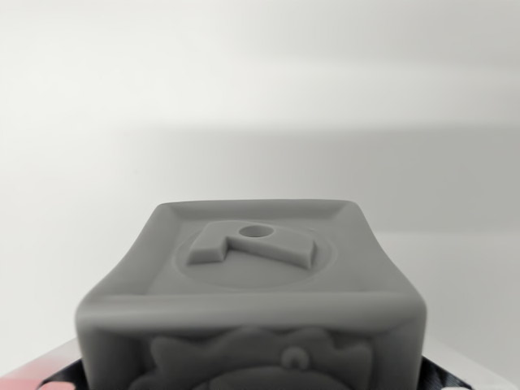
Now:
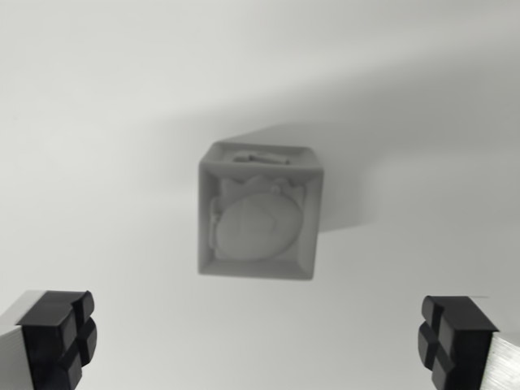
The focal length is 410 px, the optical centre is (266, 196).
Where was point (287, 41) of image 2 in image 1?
[415, 178]
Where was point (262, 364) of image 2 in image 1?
out of view
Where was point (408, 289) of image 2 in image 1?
out of view
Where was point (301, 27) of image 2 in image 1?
[432, 171]
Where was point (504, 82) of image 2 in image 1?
out of view
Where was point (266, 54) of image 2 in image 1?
[392, 184]
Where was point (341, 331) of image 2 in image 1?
out of view
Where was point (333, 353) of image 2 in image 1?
out of view
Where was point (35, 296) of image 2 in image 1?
out of view
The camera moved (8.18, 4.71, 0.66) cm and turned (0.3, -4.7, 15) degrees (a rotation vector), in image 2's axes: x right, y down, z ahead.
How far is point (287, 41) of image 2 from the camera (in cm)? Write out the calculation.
Same point in image 1: (415, 178)
Lens distortion: small
Without the rotation = (415, 178) rotated by (-0.3, 4.7, -15) degrees = (444, 136)
Disparity in x = 444 − 287 = 157 px
Pixels from centre = 444 − 266 = 178 px
Depth = (focal length × move right − pixels from centre × move ahead) / disparity = (410 × 8.18 − 178 × 0.66) / 157 = (3353.8 − 117.48) / 157 = 3236.32 / 157 = 20.6 cm
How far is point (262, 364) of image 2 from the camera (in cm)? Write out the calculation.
Same point in image 1: out of view, so can't triangulate
Depth ≈ 26.4 cm
